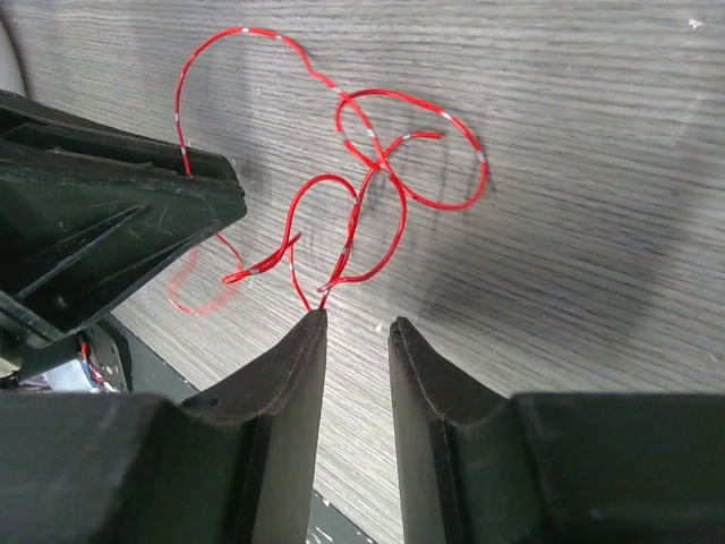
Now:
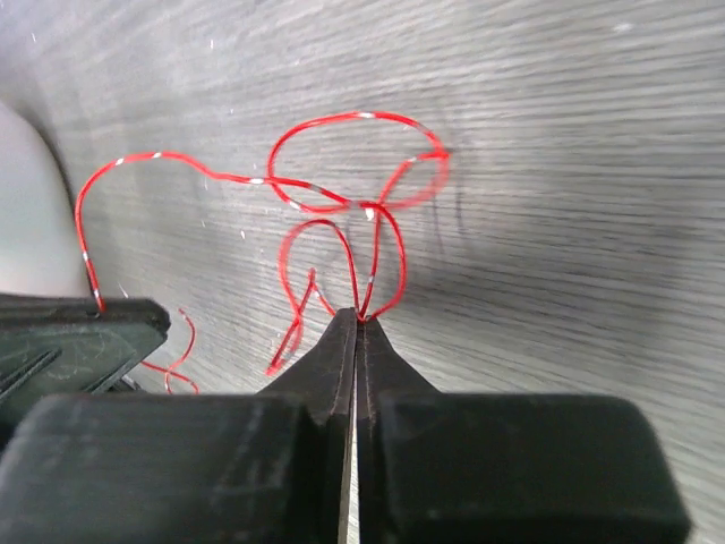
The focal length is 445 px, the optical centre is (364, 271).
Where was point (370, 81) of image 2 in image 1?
[409, 25]
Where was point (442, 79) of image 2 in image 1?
[488, 40]
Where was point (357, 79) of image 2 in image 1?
[393, 20]
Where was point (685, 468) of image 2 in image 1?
hidden
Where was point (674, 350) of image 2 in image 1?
[655, 342]
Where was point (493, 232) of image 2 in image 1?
[507, 206]
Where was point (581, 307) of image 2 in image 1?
[578, 291]
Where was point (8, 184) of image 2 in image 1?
out of view
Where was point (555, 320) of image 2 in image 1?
[550, 299]
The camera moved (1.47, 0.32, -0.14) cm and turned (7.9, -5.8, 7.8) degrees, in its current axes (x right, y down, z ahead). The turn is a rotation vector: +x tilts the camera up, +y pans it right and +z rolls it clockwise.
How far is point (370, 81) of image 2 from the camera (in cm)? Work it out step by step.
Same point in image 1: (409, 25)
Lens distortion: small
Corrected for the turn = (409, 25) rotated by (-7.9, 5.8, -7.8) degrees = (422, 91)
Disparity in x = 422 − 370 = 52 px
Pixels from centre = 422 − 364 = 58 px
Depth = (focal length × move right − pixels from centre × move ahead) ÷ disparity = (445 × 1.47 − 58 × (-0.14)) ÷ 52 = (654.15 − (-8.12)) ÷ 52 = 662.27 ÷ 52 = 12.7 cm
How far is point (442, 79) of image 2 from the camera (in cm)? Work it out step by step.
Same point in image 1: (488, 40)
Lens distortion: small
Corrected for the turn = (488, 40) rotated by (-7.9, 5.8, -7.8) degrees = (501, 91)
Disparity in x = 501 − 442 = 59 px
Pixels from centre = 501 − 364 = 137 px
Depth = (focal length × move right − pixels from centre × move ahead) ÷ disparity = (445 × 1.47 − 137 × (-0.14)) ÷ 59 = (654.15 − (-19.18)) ÷ 59 = 673.33 ÷ 59 = 11.4 cm
